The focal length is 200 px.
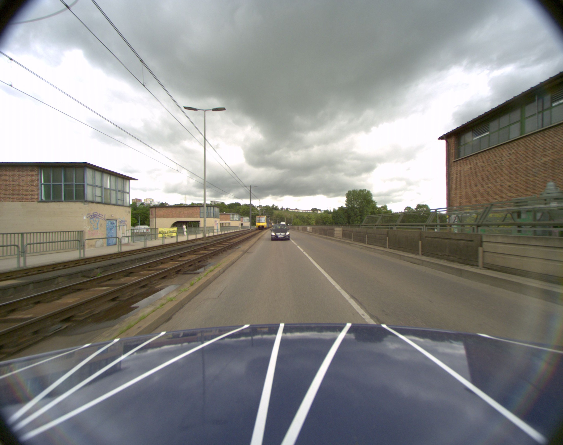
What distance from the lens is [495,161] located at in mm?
13103

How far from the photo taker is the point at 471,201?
14808 mm

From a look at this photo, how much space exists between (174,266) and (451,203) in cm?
2047

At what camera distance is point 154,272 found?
6789 mm

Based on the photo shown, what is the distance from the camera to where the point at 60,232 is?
495 inches

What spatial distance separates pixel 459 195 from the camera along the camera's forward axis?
1572 cm

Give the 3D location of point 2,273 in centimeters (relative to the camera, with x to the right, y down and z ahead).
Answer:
(-1019, 178, 719)

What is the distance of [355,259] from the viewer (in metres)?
8.73

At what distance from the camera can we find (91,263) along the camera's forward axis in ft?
27.7

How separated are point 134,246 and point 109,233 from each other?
178 cm

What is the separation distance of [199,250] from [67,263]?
557 centimetres

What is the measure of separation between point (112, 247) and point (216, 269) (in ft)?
42.8

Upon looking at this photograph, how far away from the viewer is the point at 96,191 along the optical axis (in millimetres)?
13503

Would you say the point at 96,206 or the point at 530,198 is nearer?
the point at 530,198

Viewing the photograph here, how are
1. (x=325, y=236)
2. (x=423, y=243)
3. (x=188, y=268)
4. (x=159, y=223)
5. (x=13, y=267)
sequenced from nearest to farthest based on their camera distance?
(x=188, y=268) → (x=423, y=243) → (x=13, y=267) → (x=325, y=236) → (x=159, y=223)

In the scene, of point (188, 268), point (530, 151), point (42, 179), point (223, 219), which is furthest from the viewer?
point (223, 219)

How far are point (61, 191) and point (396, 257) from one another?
64.1 feet

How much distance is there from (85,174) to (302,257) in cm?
1477

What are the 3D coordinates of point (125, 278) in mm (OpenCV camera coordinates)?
(-4692, 1616, 5897)

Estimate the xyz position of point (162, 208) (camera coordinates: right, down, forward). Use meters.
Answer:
(-24.11, -3.23, 39.53)

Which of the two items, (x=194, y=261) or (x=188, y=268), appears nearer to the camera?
(x=188, y=268)

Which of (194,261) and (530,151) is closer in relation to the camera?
(194,261)

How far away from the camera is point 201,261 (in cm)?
777
